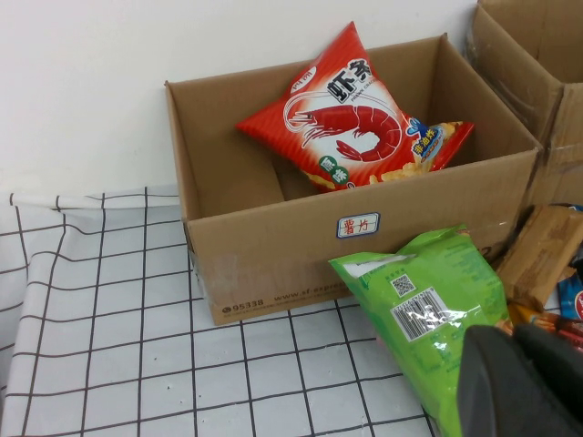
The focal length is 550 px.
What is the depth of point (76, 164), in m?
0.636
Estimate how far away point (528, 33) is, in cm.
62.7
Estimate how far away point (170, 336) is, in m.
0.540
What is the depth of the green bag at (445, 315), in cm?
43.2
